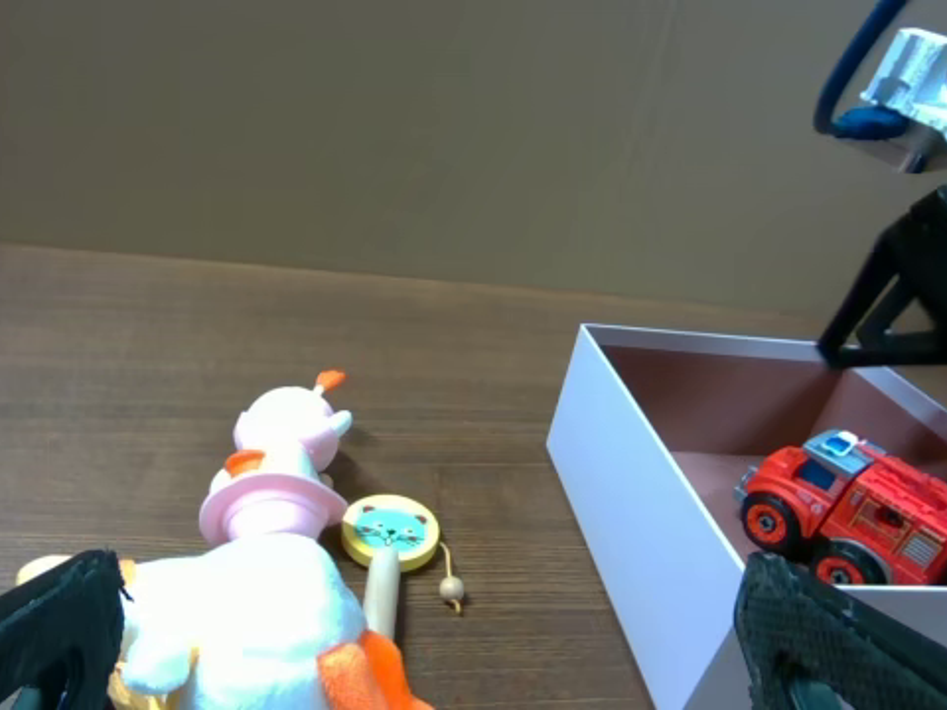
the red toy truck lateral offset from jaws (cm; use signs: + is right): 21.4
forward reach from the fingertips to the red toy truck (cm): 18.9
